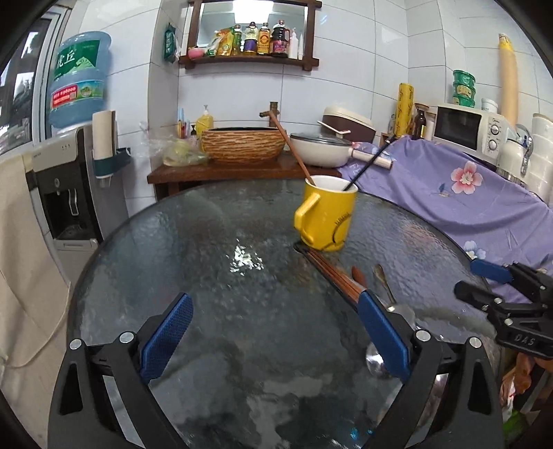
### what depth is point column 380, row 90 at
Answer in cm.
Roughly 103.1 centimeters.

### Guess how far the wooden shelf at column 249, row 60 is from the lens. Answer in cm.
Somewhere near 85.0 centimeters.

### Tell me how far into the scene the purple floral cloth at column 449, row 204 sits, measured from the camera. Answer in cm.
The camera is 61.6 centimeters from the purple floral cloth at column 449, row 204.

### Is it the small metal spoon at column 382, row 280 or point column 189, row 356 that's farther from the camera?
Looks like the small metal spoon at column 382, row 280.

